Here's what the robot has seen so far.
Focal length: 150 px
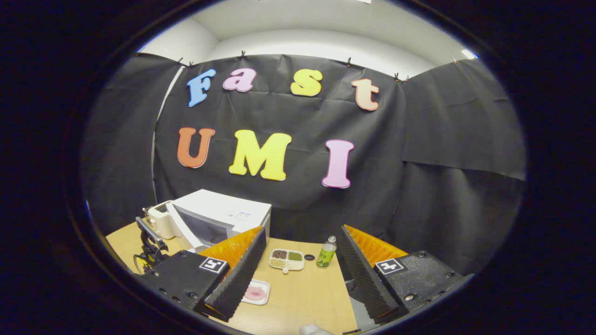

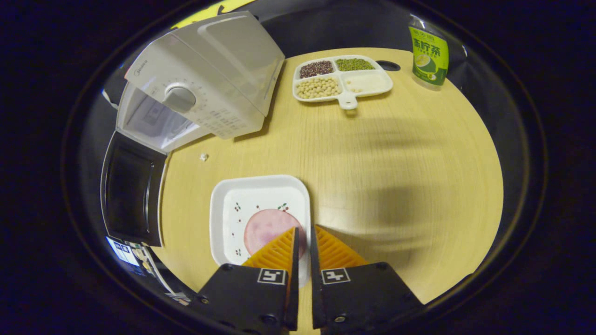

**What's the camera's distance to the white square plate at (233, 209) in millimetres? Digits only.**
185

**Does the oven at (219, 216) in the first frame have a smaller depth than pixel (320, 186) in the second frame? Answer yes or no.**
No.

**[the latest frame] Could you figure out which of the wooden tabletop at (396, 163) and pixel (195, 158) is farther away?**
pixel (195, 158)

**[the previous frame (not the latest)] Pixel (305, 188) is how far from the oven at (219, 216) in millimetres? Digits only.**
526

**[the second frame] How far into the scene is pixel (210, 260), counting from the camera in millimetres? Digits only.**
183

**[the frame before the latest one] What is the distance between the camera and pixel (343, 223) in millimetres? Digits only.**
890

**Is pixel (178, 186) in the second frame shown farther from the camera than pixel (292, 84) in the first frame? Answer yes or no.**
No.

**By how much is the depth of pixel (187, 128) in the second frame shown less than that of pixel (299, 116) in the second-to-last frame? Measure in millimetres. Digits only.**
591

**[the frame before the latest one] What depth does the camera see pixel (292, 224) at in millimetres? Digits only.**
906

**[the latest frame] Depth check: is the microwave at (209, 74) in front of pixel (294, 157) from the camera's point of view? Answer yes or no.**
Yes.

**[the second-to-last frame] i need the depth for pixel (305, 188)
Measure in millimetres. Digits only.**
881

